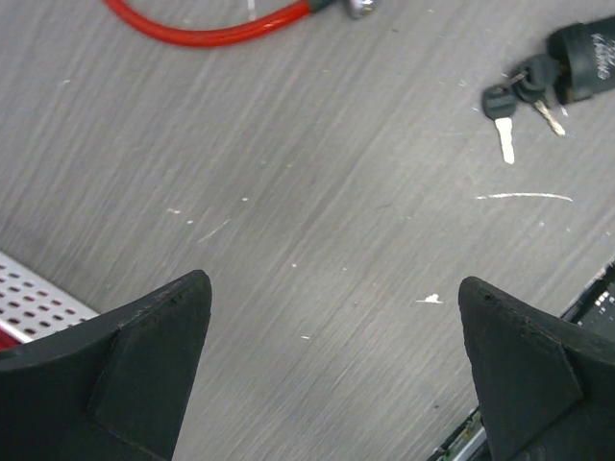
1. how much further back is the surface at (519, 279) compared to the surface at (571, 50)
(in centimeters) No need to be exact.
Roughly 6cm.
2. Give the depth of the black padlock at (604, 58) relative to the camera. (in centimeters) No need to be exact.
Roughly 29cm.
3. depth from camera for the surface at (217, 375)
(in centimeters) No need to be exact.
Roughly 41cm.
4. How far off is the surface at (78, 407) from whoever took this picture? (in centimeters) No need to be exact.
Roughly 8cm.
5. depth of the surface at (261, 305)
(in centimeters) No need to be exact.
Roughly 39cm.
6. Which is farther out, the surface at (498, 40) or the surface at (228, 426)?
The surface at (228, 426).
